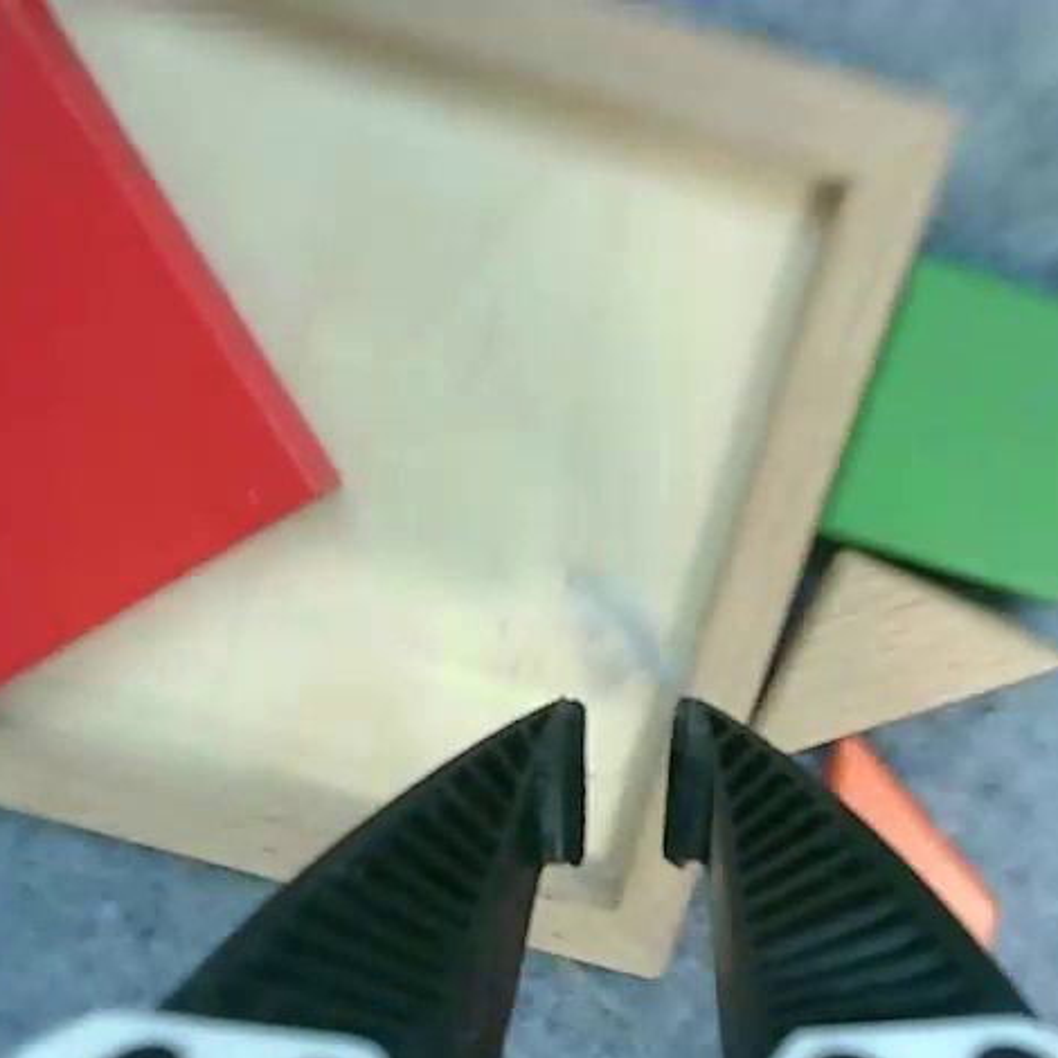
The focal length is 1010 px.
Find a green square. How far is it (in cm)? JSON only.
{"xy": [1016, 399], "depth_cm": 12.0}
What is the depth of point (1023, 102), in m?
0.117
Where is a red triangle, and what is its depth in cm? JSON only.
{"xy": [131, 437], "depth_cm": 12.2}
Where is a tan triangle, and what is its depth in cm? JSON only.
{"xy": [890, 647], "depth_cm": 13.2}
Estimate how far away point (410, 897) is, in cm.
9.0
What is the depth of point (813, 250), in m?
0.119
